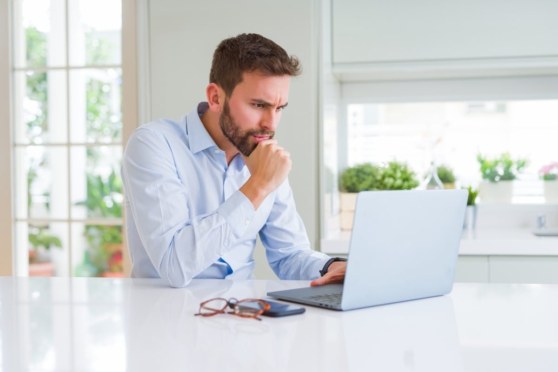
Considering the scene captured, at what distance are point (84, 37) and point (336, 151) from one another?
5.31 m

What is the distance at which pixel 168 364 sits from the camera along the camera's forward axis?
32.3 inches

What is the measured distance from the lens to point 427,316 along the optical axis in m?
1.11

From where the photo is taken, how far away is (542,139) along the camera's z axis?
334cm

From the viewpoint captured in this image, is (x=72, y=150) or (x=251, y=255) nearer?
(x=251, y=255)

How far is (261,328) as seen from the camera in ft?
3.28

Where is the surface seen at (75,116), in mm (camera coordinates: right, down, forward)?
(-2529, -858, 7578)

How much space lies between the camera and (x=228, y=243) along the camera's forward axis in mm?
1478

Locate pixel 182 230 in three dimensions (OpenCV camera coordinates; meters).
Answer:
(-0.23, 0.11, 1.49)

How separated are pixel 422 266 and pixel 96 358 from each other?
67 cm

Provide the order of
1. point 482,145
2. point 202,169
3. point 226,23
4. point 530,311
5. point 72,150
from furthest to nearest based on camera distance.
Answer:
point 72,150, point 482,145, point 226,23, point 202,169, point 530,311

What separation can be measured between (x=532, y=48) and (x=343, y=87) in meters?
1.01

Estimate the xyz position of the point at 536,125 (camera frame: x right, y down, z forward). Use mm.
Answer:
(1409, -332, 3338)

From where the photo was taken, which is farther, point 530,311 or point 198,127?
point 198,127

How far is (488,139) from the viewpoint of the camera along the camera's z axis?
3375mm

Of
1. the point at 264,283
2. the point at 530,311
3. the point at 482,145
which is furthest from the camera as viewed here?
the point at 482,145

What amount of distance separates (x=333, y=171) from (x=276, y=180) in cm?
157

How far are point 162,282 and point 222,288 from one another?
209mm

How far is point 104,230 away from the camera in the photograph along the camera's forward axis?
22.9ft

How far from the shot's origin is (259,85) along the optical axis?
5.57 feet

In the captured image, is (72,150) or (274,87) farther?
(72,150)

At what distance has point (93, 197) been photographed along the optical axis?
22.2 feet

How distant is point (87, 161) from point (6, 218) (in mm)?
4372
